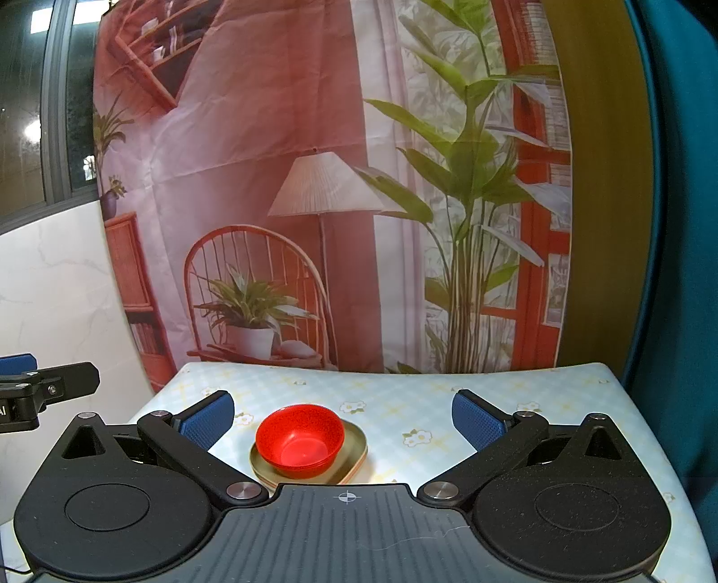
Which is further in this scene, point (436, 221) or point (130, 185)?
point (130, 185)

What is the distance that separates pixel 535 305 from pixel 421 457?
380 millimetres

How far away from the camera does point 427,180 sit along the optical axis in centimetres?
56.8

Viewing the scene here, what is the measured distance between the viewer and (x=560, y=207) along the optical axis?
20.17 inches

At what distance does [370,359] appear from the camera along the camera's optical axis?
0.755m

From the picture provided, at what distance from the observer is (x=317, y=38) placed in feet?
1.622

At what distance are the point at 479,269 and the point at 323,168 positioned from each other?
358 millimetres

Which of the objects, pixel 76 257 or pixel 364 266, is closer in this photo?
pixel 364 266

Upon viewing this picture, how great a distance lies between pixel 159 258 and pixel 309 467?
2.363 feet

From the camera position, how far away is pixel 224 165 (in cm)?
65.6

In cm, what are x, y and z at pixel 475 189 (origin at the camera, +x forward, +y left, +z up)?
(55.1, -23.2, 22.5)

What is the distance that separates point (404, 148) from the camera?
55.5 cm

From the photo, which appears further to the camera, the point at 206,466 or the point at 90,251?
the point at 90,251

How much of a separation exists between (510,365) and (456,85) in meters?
0.571

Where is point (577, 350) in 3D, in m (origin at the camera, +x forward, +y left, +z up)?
(0.603, -0.497, -0.081)

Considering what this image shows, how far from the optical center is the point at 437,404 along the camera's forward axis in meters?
0.555

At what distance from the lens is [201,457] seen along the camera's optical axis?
6.7cm

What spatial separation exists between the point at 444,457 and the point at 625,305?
531mm

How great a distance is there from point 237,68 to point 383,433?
2.557 feet

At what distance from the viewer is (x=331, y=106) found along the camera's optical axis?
0.552m

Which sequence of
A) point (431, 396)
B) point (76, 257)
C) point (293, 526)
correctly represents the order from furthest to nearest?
point (76, 257) > point (431, 396) > point (293, 526)

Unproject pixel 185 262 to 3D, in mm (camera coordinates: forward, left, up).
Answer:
(787, 419, 132)

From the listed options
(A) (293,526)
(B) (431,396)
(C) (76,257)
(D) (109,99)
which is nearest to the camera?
(A) (293,526)
